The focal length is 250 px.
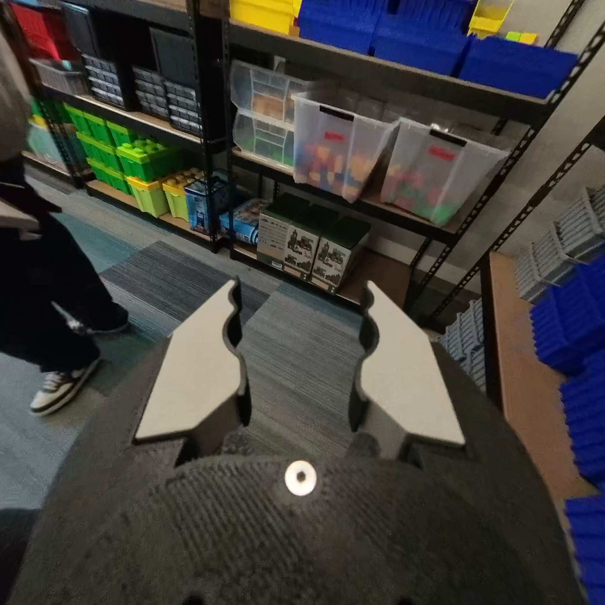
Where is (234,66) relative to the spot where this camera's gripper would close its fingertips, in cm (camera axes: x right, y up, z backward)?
(-28.8, 99.1, -93.0)

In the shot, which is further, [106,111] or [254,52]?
[106,111]

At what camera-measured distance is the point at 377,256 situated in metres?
1.975

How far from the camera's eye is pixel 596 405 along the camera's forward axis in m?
0.569

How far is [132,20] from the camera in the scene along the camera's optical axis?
49.65 inches

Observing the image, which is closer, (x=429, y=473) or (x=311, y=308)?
(x=429, y=473)

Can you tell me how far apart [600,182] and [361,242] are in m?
1.169

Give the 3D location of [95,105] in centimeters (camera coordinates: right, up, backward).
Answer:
(-118.8, 112.8, -145.3)

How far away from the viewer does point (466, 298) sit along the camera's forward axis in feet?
6.151

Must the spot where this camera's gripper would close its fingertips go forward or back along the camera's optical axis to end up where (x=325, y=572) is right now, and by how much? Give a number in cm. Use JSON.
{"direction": "back", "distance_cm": 11.4}

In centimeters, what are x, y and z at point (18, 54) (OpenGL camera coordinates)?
(-167.7, 146.3, -150.0)

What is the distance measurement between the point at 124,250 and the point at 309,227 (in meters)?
1.243

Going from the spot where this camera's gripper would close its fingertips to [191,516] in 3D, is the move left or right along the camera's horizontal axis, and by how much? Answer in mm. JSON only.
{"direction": "left", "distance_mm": 20}

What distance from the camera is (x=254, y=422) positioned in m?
1.105

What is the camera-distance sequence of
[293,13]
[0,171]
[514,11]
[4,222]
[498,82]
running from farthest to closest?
[514,11] > [293,13] > [498,82] > [0,171] > [4,222]

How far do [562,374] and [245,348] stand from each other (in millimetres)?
1214

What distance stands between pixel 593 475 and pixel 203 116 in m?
1.801

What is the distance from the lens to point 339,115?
0.909 m

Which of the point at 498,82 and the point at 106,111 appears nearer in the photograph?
the point at 498,82

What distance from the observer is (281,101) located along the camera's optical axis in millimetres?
1106

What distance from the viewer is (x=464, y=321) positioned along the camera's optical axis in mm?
1177

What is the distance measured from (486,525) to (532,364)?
0.939 m

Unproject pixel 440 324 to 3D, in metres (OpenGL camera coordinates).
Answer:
(0.943, -0.150, -1.740)

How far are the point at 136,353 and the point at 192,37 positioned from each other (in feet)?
4.560

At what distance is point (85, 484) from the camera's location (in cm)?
5.2

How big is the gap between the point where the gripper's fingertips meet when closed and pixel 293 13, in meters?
1.268

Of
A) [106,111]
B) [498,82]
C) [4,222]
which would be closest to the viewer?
[4,222]
